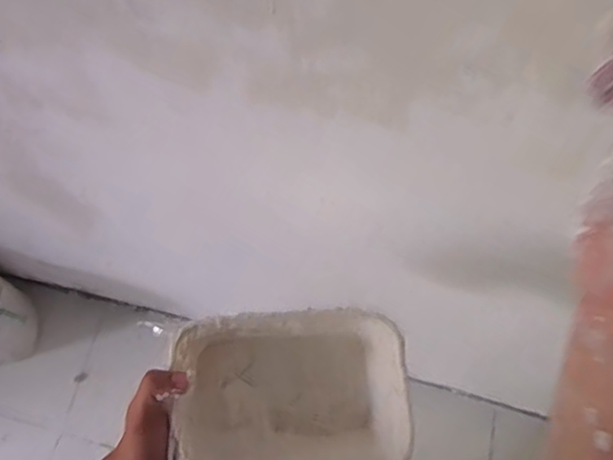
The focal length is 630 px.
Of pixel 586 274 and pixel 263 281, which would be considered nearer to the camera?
pixel 586 274

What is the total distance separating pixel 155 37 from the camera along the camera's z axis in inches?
17.20

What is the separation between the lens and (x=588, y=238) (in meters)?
0.27

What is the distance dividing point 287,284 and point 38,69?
0.47 m

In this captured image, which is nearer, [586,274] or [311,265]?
[586,274]

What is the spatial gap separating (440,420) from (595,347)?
43.91 inches

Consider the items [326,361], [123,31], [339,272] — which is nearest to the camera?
[123,31]

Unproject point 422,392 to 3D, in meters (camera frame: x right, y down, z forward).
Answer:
(0.234, 0.333, 1.331)

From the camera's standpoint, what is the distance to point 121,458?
0.47 metres

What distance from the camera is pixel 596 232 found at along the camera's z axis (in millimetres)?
269

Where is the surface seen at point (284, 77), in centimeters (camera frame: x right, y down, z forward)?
(-1.7, -10.9, 44.9)

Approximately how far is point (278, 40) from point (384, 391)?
289mm

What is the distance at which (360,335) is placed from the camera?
0.53 meters

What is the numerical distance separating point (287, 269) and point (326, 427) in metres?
0.35

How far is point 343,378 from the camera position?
54.0 centimetres

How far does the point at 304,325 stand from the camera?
50.5cm

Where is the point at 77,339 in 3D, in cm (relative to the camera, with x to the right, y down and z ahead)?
(-54.5, 26.1, 144.6)

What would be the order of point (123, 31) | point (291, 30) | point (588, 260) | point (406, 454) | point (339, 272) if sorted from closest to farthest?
point (588, 260) → point (291, 30) → point (123, 31) → point (406, 454) → point (339, 272)

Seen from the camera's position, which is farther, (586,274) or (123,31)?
(123,31)

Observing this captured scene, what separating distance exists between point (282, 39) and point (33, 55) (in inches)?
8.85

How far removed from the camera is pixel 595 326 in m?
0.27

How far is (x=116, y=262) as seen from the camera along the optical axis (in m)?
1.06

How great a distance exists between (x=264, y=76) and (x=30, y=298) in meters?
1.14
